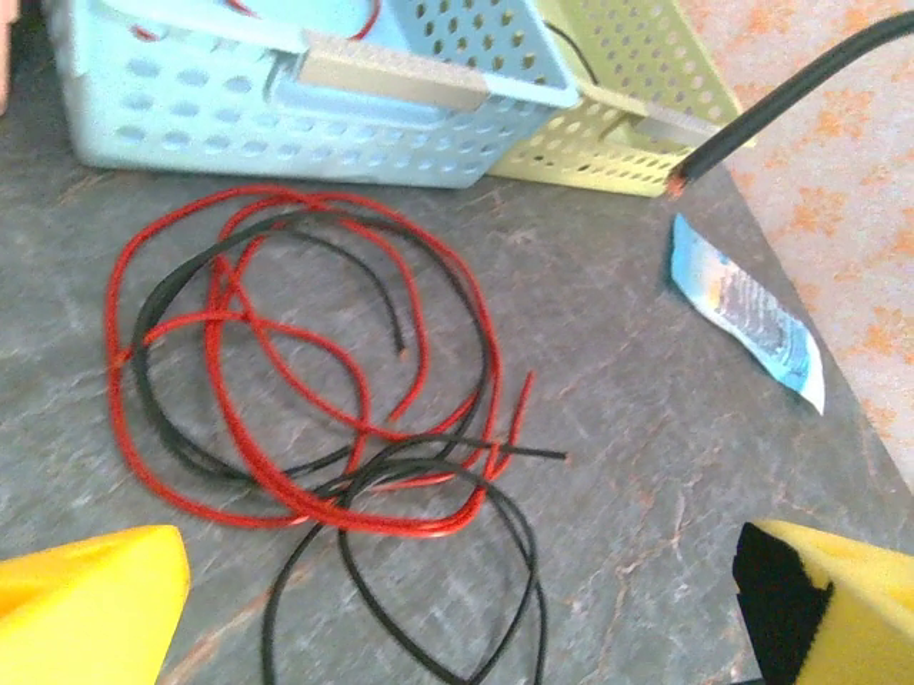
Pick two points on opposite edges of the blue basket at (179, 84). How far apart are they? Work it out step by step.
Physical size ≈ 20.4 cm
Edge pixels: (64, 93), (576, 93)
Apparent size = 576 - 64 = 512 px
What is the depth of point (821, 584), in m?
0.071
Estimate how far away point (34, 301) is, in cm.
18.1
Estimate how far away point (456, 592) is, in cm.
21.7
